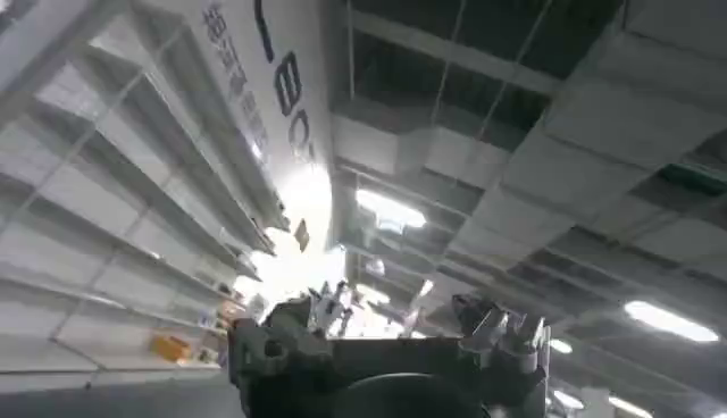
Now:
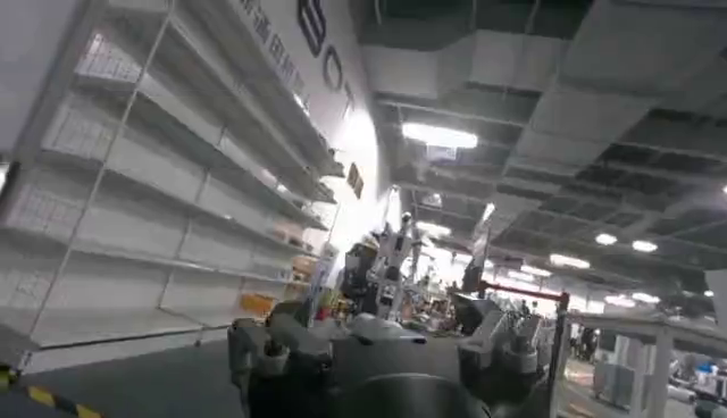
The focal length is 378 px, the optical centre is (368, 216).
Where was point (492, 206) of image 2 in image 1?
[430, 283]
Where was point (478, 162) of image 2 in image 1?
[423, 240]
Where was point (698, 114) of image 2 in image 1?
[609, 237]
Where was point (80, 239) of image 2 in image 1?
out of view
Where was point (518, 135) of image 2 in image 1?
[461, 224]
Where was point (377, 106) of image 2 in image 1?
[338, 169]
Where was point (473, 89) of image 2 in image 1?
[427, 173]
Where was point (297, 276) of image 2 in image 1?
[219, 324]
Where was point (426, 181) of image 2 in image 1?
[372, 247]
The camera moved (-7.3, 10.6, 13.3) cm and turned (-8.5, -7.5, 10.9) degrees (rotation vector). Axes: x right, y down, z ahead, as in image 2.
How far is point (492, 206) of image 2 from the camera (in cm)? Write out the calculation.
In image 1: (430, 283)
Lens distortion: small
Without the rotation = (430, 283) rotated by (8.5, 7.5, -10.9) degrees = (487, 210)
Disparity in x = 487 - 492 = -5 px, too small to triangulate
Estimated depth: about 900.2 cm
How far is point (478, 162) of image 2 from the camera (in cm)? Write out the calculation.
In image 1: (423, 240)
Lens distortion: small
Without the rotation = (423, 240) rotated by (8.5, 7.5, -10.9) degrees = (473, 168)
Disparity in y = 168 - 162 = 6 px, too small to triangulate
Estimated depth: about 771.1 cm
